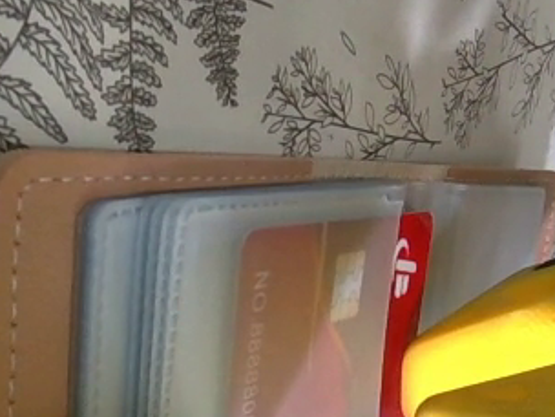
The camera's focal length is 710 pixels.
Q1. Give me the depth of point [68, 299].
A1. around 7.7 cm

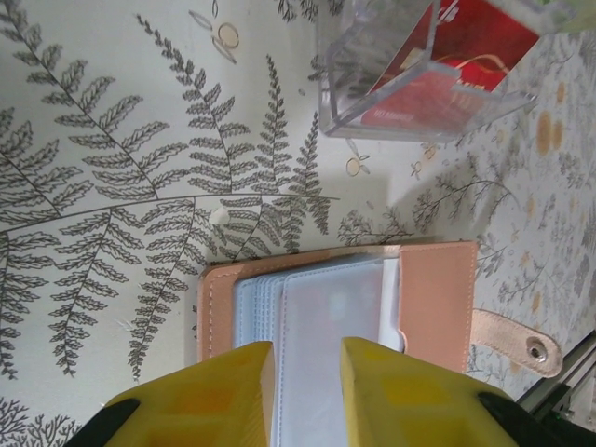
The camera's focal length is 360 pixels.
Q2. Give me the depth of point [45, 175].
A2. around 8.8 cm

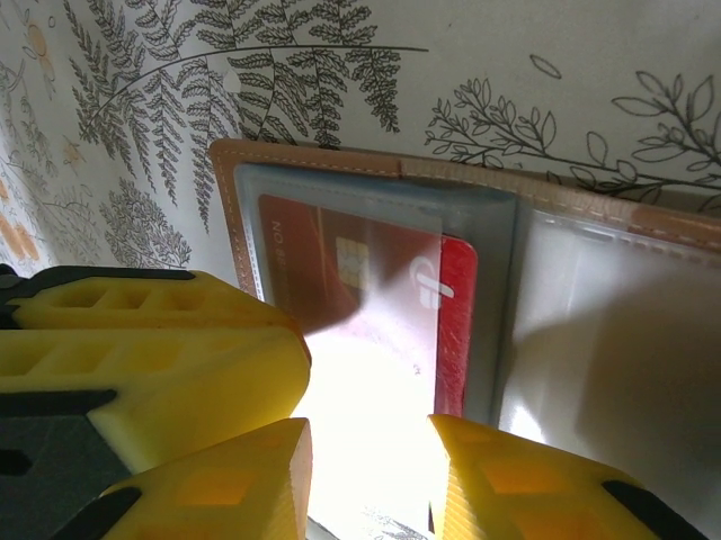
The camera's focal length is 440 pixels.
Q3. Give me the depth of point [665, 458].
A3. around 7.8 cm

